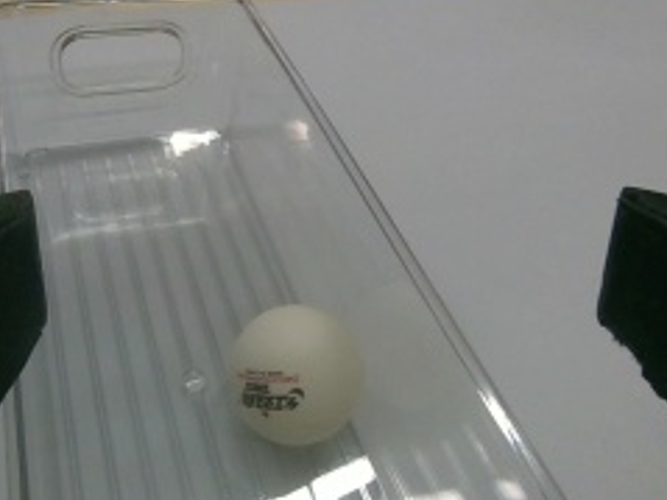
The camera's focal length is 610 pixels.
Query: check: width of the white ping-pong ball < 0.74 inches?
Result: no
